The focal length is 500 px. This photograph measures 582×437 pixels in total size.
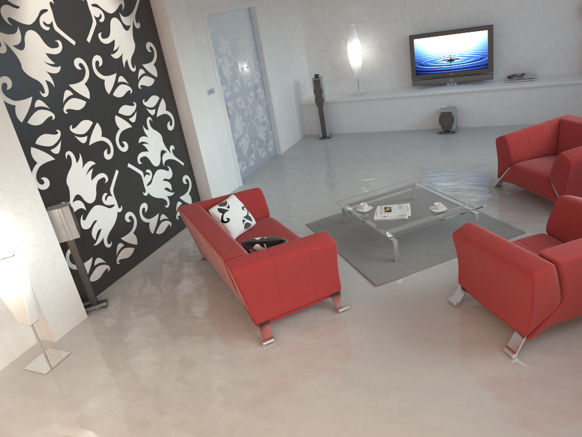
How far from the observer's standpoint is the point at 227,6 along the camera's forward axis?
7323 millimetres

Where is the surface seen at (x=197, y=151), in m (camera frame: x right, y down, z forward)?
(-1.22, -0.87, 6.56)

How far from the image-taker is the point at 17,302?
4.04 metres

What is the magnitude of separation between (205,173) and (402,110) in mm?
4105

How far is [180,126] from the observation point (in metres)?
6.46

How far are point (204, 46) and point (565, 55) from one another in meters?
5.75

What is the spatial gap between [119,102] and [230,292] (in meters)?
2.45

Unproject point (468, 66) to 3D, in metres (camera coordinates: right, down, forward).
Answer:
(3.01, -2.58, 8.55)

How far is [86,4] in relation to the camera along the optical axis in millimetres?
5079

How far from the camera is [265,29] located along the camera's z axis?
27.5 ft

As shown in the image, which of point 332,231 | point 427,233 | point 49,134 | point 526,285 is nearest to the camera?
point 526,285

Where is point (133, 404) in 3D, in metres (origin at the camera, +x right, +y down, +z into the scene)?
(-1.15, 1.36, 3.69)

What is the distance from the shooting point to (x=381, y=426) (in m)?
3.14

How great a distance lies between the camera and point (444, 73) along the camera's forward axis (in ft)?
28.7

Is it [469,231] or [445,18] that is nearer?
[469,231]

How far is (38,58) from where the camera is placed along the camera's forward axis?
4.61 m

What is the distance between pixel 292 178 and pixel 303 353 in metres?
4.16

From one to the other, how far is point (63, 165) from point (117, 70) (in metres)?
1.28

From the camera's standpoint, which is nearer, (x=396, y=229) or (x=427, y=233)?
(x=396, y=229)

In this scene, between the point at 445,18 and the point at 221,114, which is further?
the point at 445,18

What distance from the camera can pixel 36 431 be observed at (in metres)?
3.60

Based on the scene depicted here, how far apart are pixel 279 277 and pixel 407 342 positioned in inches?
43.4

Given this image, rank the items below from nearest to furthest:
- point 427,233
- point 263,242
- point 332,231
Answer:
1. point 263,242
2. point 427,233
3. point 332,231
